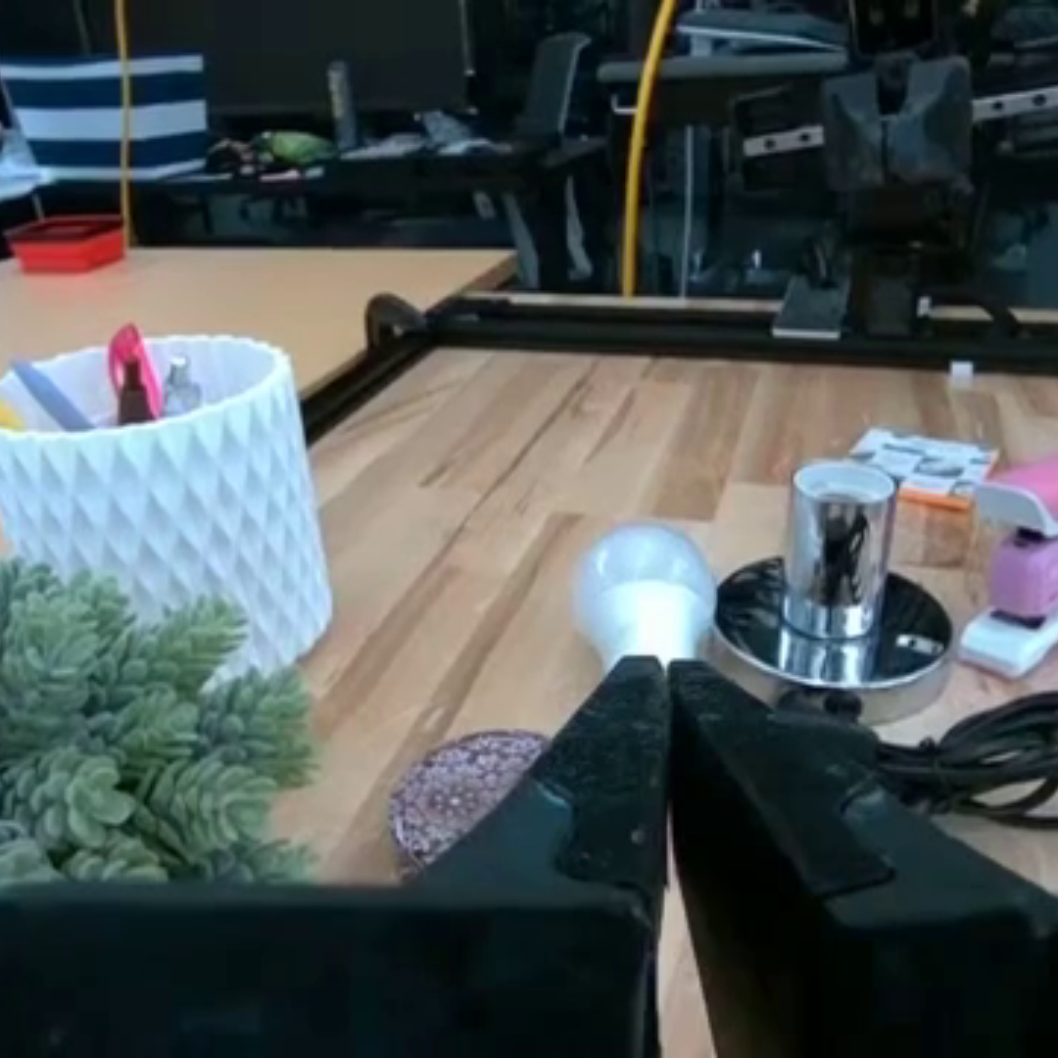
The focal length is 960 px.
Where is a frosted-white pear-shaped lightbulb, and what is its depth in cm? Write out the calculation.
Pixel: (645, 583)
Edge pixels: (573, 600), (716, 586)
Size in pixels = √((716 − 573)² + (600 − 586)²) = 144 px
Real size ≈ 5.7 cm
Depth = focal length × real size / size in pixels = 960 × 5.7 / 144 = 38.0 cm
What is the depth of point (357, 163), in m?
2.248
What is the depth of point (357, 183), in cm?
223.7
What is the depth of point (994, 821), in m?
0.309
